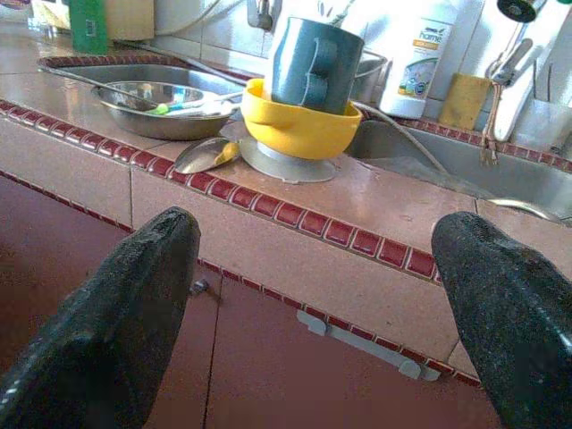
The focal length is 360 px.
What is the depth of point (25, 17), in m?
0.735
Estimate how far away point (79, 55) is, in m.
0.647
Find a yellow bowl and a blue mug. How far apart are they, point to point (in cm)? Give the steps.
Yellow bowl: pixel (298, 131), depth ~ 28.5 cm
Blue mug: pixel (316, 57), depth ~ 26.1 cm
Gap in the image plane ~ 5.1 cm
Depth gap = 28.5 - 26.1 = 2.4 cm
Straight-line distance = sqrt(gap in the image plane**2 + depth gap**2) = sqrt(5.1**2 + 2.4**2) = 5.6 cm
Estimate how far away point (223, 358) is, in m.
0.455
